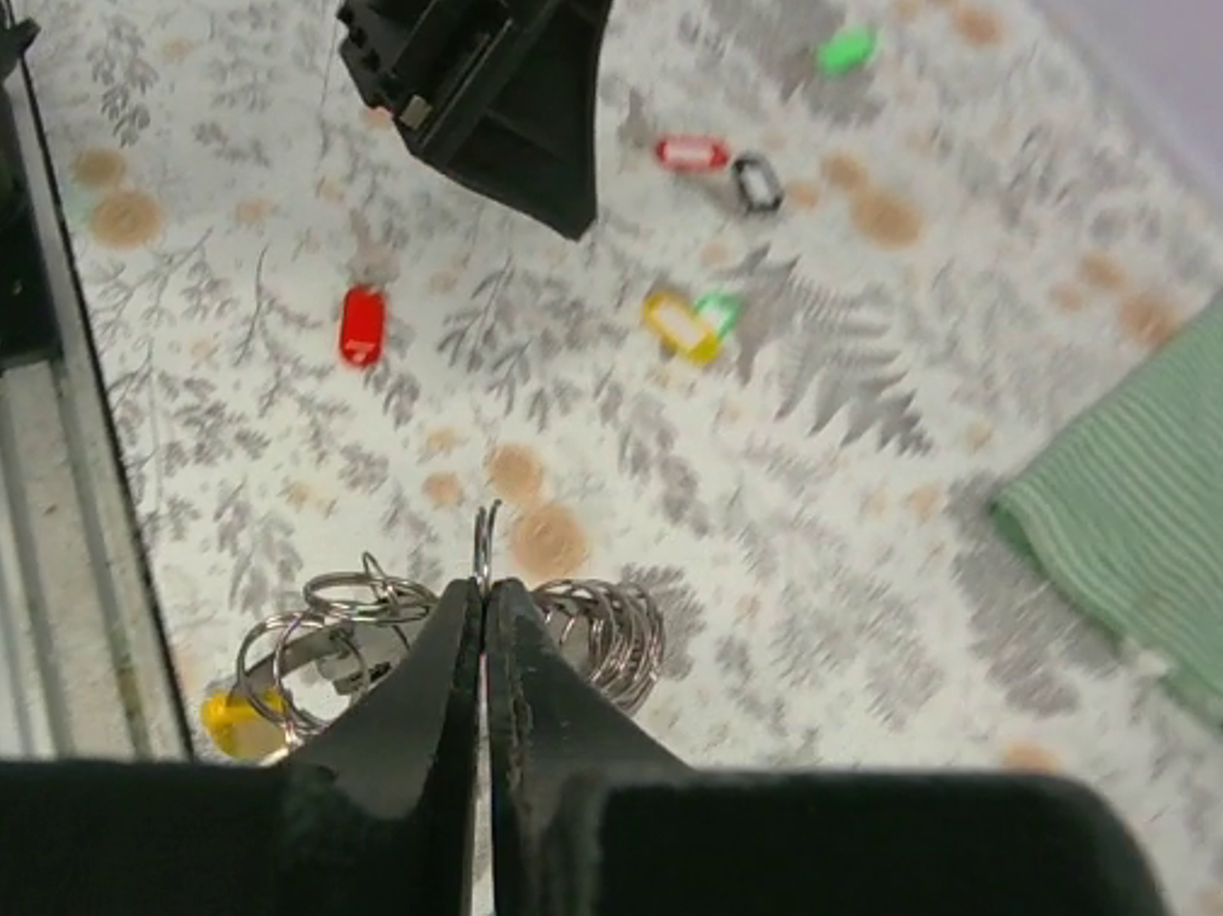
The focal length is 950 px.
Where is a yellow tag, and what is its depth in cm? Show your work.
Location: (669, 318)
Edges: (650, 297), (714, 360)
Span in the image = sqrt((714 - 650)**2 + (360 - 297)**2) = 90 px
True span ~ 5.0 cm
Distance = focal length * true span / span in the image = 950 * 5.0 / 90 = 52.8 cm
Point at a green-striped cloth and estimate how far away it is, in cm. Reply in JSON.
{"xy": [1139, 512], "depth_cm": 50.1}
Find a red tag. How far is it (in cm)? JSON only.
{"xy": [364, 330], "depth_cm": 49.4}
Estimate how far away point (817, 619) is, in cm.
46.2
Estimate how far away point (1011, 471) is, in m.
0.52
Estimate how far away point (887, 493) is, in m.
0.50
